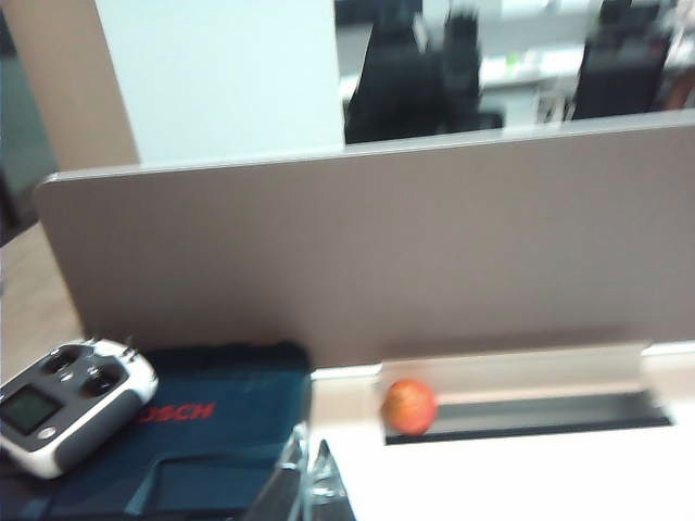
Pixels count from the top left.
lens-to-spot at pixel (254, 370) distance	65.2 centimetres
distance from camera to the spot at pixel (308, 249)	64.0 centimetres
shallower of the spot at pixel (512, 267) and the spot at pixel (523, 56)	the spot at pixel (512, 267)
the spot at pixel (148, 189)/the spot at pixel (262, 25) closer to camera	the spot at pixel (148, 189)
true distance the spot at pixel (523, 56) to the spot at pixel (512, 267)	353.1 centimetres
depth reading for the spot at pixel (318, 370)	73.9 centimetres
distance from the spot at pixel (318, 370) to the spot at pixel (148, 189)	34.7 centimetres
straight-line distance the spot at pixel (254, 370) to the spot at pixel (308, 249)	17.7 centimetres
